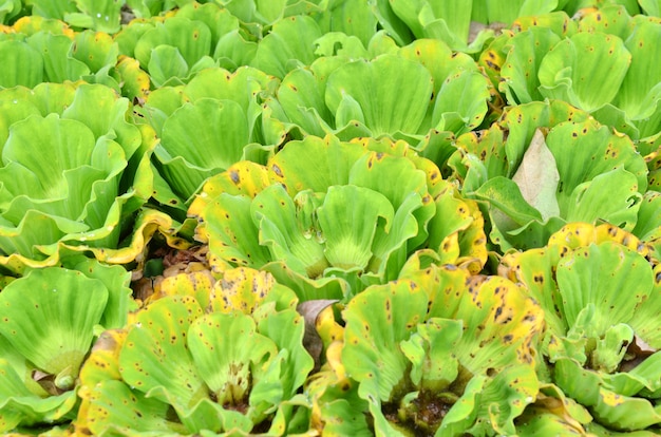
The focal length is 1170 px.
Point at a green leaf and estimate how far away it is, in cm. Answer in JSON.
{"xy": [381, 337], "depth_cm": 62.1}
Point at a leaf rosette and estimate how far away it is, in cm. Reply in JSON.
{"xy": [335, 216], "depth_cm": 67.9}
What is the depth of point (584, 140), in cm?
71.5
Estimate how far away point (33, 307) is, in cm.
65.9
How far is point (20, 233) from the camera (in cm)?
67.5
